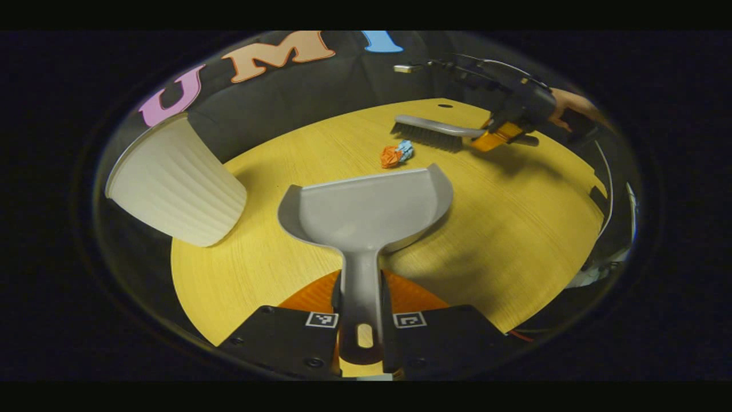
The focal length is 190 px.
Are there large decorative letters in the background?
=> Yes, there are large colourful letters on the dark background.
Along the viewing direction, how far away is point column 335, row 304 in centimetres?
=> about 8.8 centimeters
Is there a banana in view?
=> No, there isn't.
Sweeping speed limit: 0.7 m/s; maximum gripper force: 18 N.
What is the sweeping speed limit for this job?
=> The sweeping speed limit is 0.7 m/s.
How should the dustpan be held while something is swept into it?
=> Grip it firmly by the handle and keep its front edge flat against the surface.
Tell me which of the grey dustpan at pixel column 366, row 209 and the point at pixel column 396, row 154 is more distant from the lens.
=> the point at pixel column 396, row 154
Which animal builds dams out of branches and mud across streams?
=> Beavers build dams out of branches and mud.
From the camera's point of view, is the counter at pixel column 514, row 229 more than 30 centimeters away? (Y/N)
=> N
